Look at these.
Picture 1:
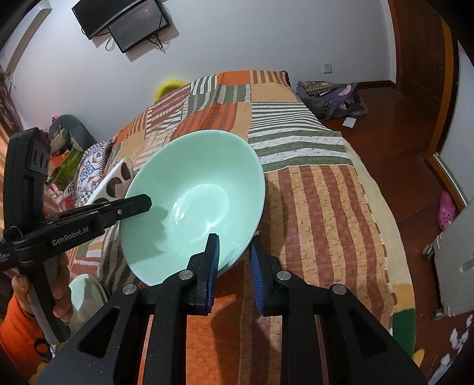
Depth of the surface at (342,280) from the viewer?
The distance from the camera to the surface at (342,280) is 0.11 metres.
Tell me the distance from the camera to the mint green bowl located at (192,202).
Along the camera's viewing axis, the mint green bowl located at (192,202) is 0.18 metres out.
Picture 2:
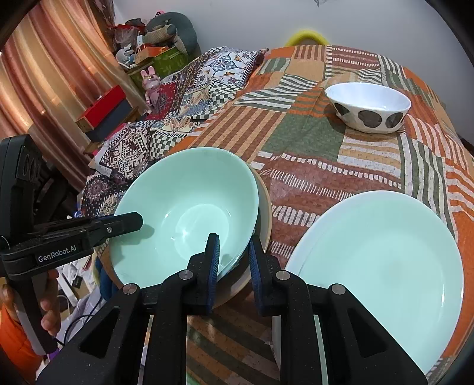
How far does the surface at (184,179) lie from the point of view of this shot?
The surface at (184,179) appears at a camera distance of 0.19 metres.
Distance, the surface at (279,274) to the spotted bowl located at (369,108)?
The Euclidean distance from the surface at (279,274) to the spotted bowl located at (369,108) measures 0.22 metres.
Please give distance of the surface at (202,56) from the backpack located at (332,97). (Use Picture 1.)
The estimated distance from the backpack located at (332,97) to the surface at (202,56) is 0.94 metres.
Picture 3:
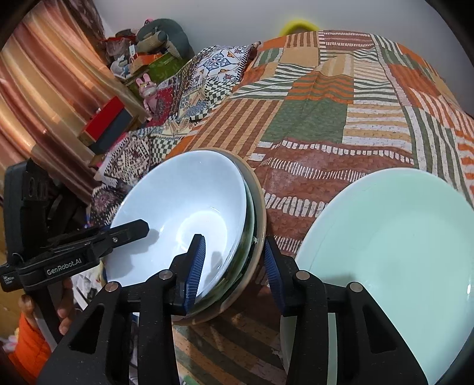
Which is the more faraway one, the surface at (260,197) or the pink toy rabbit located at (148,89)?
In this photo, of the surface at (260,197) and the pink toy rabbit located at (148,89), the more distant one is the pink toy rabbit located at (148,89).
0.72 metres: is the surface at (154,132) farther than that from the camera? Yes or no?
No
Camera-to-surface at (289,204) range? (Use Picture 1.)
The surface at (289,204) lies at roughly 0.16 metres from the camera.
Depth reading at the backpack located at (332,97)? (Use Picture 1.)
The backpack located at (332,97) appears at a camera distance of 0.94 metres.
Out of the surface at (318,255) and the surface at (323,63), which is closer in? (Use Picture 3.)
In the comparison between the surface at (318,255) and the surface at (323,63), the closer to the camera is the surface at (318,255).
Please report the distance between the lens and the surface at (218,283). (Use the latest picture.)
The distance from the camera to the surface at (218,283) is 0.10 metres.
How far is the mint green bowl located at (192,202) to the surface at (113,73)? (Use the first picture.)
The 3D distance between the mint green bowl located at (192,202) and the surface at (113,73) comes to 1.52 metres.
